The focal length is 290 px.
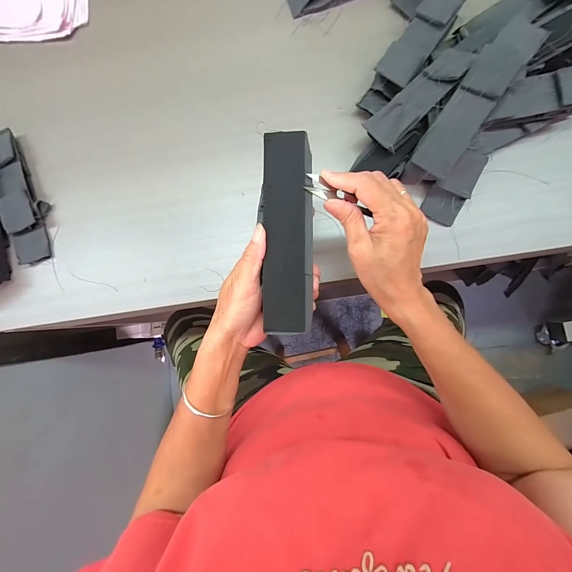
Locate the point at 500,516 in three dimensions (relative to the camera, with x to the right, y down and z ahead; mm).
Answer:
(135, 146, 181)

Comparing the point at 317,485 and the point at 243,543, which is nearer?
the point at 243,543

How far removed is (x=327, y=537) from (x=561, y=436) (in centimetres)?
102.3

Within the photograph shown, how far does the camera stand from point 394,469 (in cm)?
21.9

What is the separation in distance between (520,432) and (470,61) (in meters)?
0.394

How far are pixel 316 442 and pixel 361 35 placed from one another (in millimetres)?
511

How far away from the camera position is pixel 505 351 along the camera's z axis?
1044mm

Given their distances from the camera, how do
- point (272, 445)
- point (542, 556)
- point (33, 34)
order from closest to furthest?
point (542, 556) → point (272, 445) → point (33, 34)

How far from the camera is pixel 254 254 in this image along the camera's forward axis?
25.5cm

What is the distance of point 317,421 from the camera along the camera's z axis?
287 mm

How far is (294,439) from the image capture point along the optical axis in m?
0.266

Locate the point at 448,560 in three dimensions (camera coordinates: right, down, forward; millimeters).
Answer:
(93, 158, 165)

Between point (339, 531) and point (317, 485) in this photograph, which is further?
point (317, 485)

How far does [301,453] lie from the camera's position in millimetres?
246

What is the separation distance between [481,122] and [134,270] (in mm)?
470

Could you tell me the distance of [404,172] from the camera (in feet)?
1.176

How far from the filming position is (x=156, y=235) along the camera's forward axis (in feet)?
1.331

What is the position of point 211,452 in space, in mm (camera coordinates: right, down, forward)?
(-77, 172, 295)

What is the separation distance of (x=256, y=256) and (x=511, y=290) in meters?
0.899

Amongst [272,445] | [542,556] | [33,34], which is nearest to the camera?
[542,556]

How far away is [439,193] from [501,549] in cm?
34.5

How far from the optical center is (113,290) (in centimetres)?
39.5

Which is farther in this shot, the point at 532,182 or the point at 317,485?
the point at 532,182
